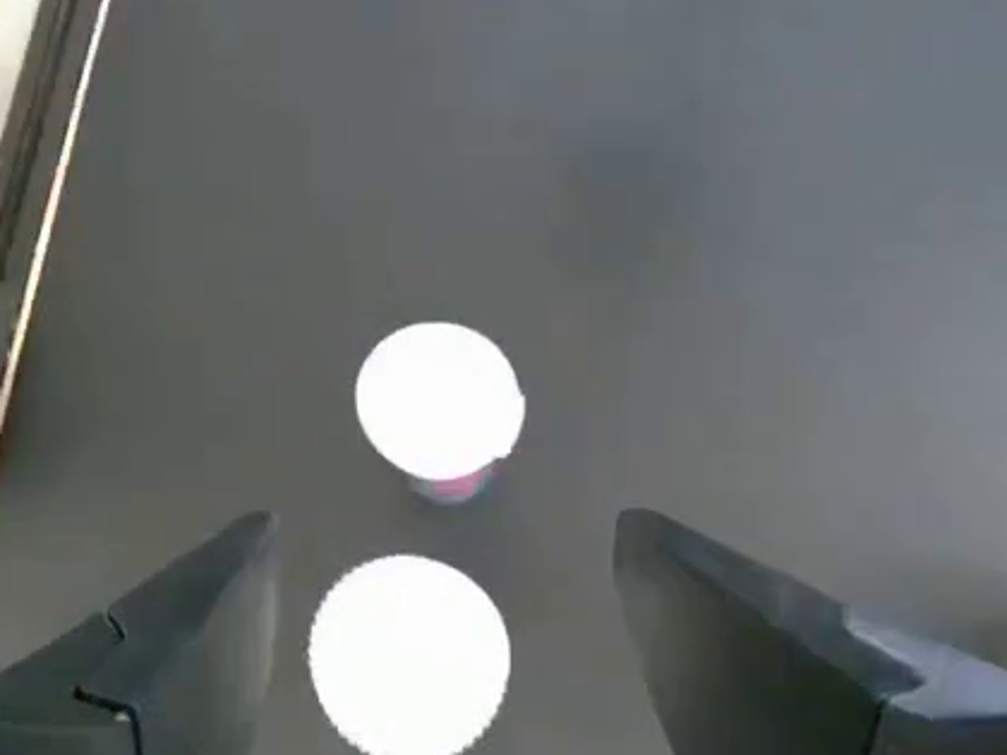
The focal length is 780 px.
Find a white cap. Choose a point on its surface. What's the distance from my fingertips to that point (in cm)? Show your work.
Where the fingertips would meet: at (468, 557), depth ≈ 10.9 cm
White cap: at (435, 391), depth ≈ 13.7 cm
Forward = object depth - fingertip depth = 13.7 - 10.9 = 2.8 cm
Right of the fingertips ≈ -0.3 cm
Down from the fingertips ≈ -2.4 cm
Total distance = √(forward² + right² + down²) = √(2.8² + (-0.3)² + (-2.4)²) = 3.7 cm
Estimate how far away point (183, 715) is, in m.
0.071
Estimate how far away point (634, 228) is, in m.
0.204
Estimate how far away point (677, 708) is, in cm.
8.9
